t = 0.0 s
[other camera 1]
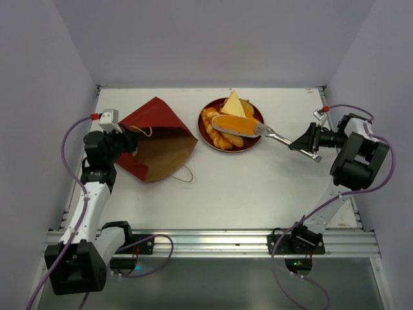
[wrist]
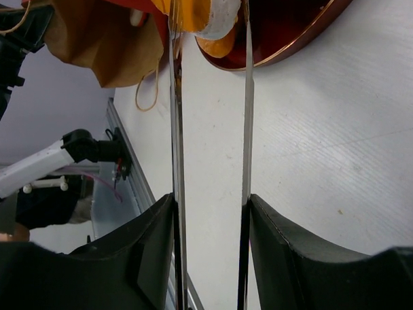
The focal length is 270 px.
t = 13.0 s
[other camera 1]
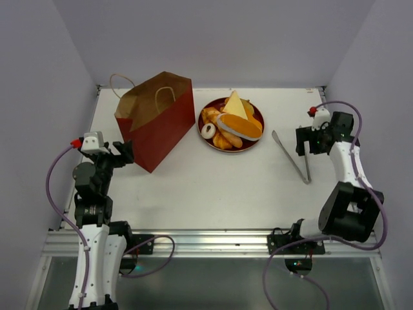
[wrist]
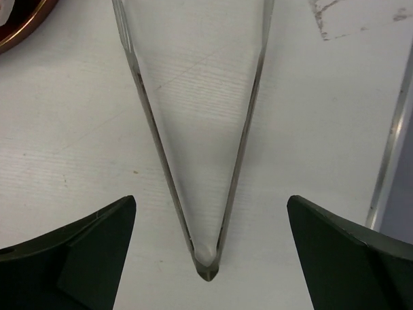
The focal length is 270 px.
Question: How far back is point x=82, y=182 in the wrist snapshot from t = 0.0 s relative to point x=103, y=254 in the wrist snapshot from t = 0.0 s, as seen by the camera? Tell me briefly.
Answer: Something like 67.2 inches.

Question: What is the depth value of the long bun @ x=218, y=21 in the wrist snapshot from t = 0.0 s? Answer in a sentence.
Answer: That's 8.5 inches.

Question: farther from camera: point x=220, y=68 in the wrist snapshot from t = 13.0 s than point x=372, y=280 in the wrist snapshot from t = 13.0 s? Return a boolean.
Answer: true

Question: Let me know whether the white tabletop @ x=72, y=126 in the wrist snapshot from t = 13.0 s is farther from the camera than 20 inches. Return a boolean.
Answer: false

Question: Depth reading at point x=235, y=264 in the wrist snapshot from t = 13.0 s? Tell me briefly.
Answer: Approximately 10.6 inches.

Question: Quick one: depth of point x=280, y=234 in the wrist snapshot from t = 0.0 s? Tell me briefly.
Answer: About 3.7 inches.

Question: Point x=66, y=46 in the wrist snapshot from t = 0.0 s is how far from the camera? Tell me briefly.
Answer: Estimated at 22.1 inches.

